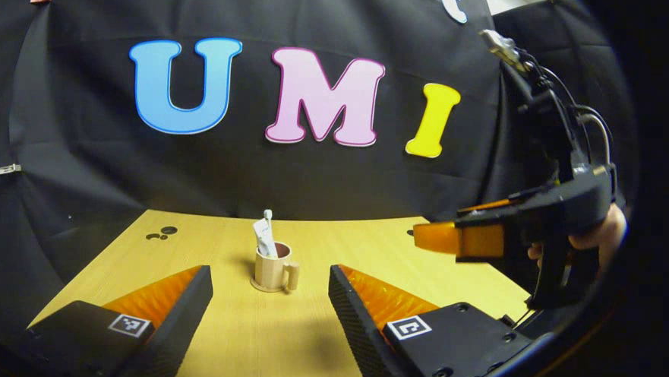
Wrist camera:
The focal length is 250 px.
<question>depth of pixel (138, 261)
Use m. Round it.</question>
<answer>0.43 m.</answer>
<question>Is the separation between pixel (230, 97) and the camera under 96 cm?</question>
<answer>Yep.</answer>
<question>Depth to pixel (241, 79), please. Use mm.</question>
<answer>568 mm.</answer>
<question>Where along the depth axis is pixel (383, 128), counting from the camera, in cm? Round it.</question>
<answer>77 cm.</answer>
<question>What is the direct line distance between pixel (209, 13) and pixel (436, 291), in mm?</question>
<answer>1053 mm.</answer>
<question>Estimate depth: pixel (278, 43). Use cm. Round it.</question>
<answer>56 cm.</answer>
